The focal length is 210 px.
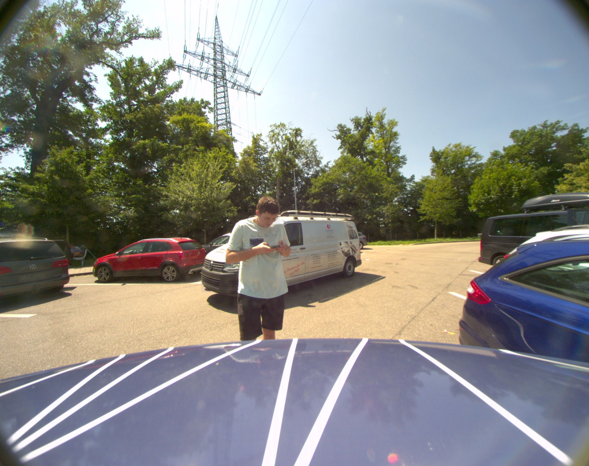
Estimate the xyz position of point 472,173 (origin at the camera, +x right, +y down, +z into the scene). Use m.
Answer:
(32.65, -11.33, 38.09)

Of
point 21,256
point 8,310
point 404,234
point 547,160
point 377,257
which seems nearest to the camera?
point 8,310

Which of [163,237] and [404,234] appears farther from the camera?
[404,234]

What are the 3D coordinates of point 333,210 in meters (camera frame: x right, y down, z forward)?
(5.08, -3.29, 27.86)

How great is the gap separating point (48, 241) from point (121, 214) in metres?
4.90

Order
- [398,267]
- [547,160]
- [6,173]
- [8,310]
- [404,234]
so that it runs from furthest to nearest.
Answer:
[547,160] → [404,234] → [6,173] → [398,267] → [8,310]

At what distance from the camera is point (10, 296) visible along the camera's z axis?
15.6 ft

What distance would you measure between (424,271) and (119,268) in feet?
36.2

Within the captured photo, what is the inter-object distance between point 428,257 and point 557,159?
63.2 meters

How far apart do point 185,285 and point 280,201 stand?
74.2 feet

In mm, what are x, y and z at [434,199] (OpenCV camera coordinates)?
(18315, -4644, 27226)

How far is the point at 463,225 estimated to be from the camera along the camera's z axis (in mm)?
36154

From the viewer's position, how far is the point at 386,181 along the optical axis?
30618mm

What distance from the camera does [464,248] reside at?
54.1 ft

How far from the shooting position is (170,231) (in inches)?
805

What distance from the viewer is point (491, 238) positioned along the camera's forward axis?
6.92 meters

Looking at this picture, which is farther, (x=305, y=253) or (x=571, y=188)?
(x=571, y=188)

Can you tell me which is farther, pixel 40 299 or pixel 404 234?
pixel 404 234

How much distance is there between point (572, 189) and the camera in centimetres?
1474

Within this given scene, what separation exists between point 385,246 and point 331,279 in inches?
589

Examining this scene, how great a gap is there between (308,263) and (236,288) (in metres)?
3.54

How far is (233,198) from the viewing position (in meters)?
22.7

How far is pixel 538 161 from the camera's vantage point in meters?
45.5
